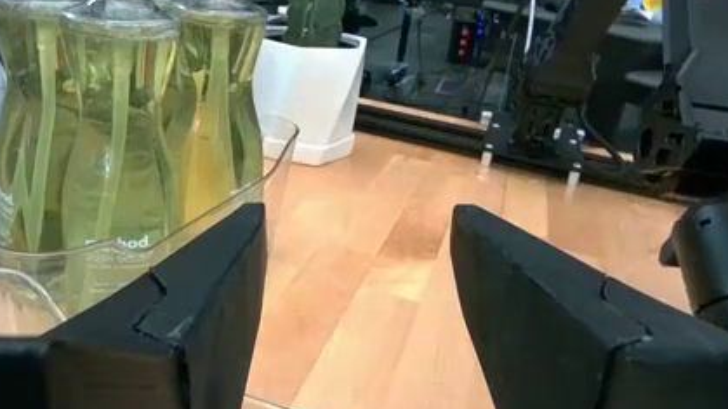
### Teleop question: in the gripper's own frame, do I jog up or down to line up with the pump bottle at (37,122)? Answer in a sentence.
Shift down.

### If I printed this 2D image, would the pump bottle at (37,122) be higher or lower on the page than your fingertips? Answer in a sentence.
The pump bottle at (37,122) is higher in the 2D image.

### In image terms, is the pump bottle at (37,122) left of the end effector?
Yes

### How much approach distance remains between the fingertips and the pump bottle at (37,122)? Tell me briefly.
22 cm forward.

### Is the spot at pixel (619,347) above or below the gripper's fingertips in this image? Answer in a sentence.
The spot at pixel (619,347) appears below the gripper's fingertips in the image.

